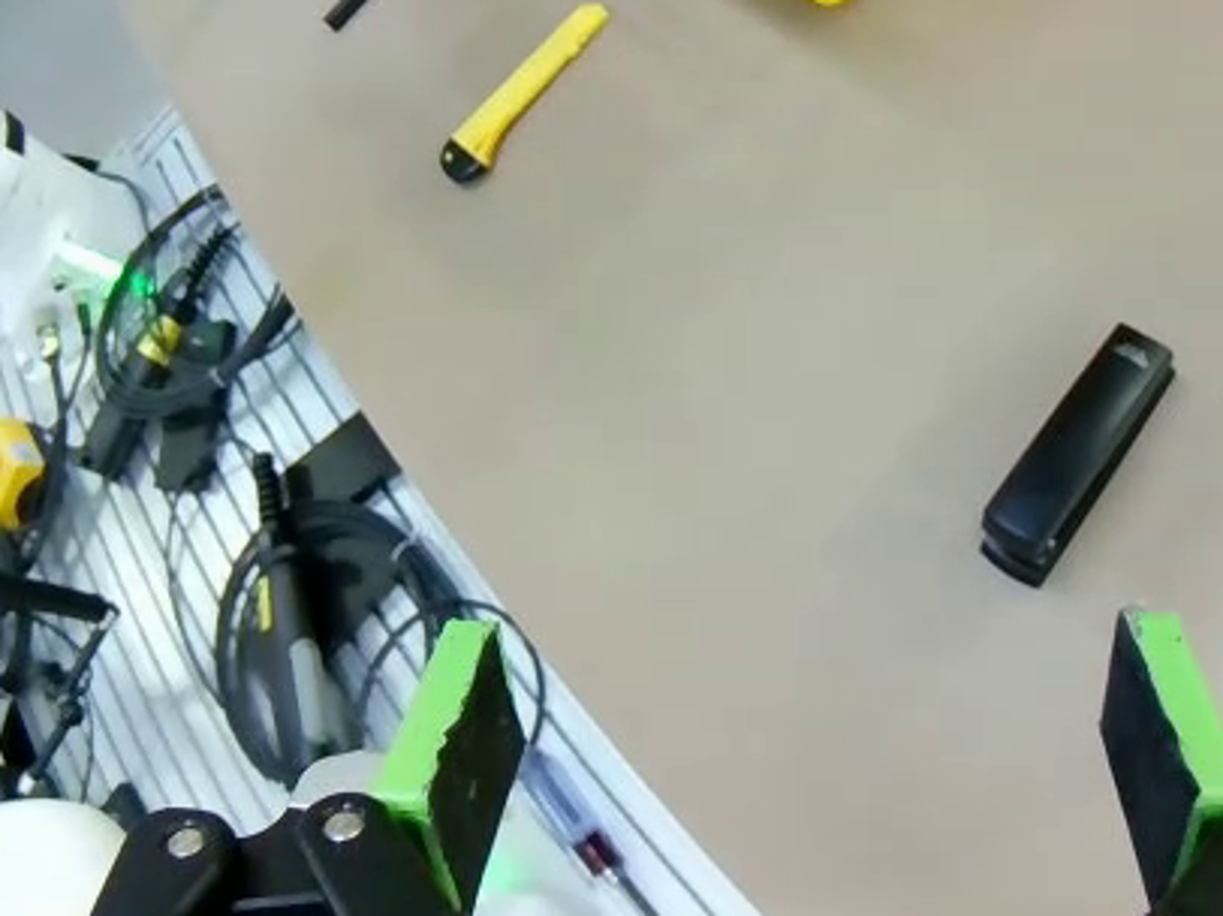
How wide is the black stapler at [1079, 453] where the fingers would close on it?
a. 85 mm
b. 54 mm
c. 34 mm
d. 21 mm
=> c
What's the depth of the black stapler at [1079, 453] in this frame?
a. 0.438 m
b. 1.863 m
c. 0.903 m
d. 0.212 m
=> a
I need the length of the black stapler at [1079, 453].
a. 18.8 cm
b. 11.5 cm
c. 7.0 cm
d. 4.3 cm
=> b
